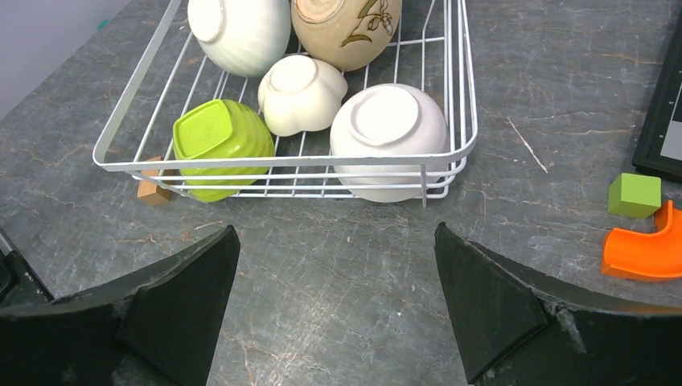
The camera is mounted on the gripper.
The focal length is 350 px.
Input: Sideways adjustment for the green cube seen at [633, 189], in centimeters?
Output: 22.2 centimeters to the right
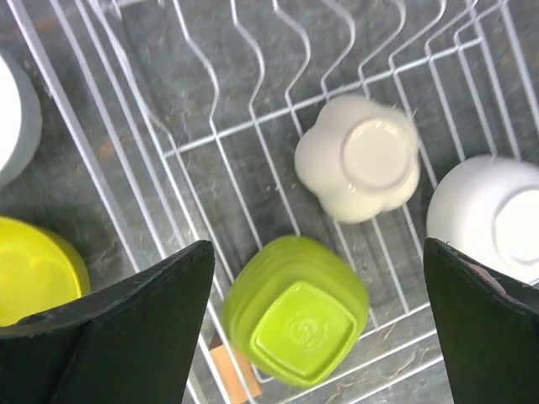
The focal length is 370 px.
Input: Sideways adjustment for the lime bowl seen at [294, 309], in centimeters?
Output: 1.6 centimeters to the left
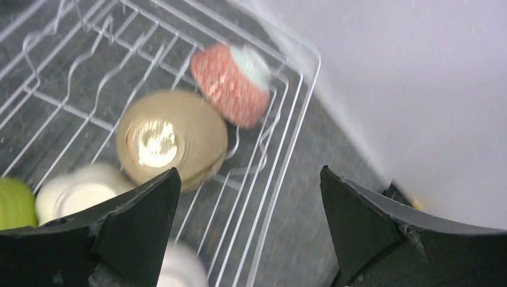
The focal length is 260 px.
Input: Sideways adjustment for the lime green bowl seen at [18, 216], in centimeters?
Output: 20.5 centimeters to the left
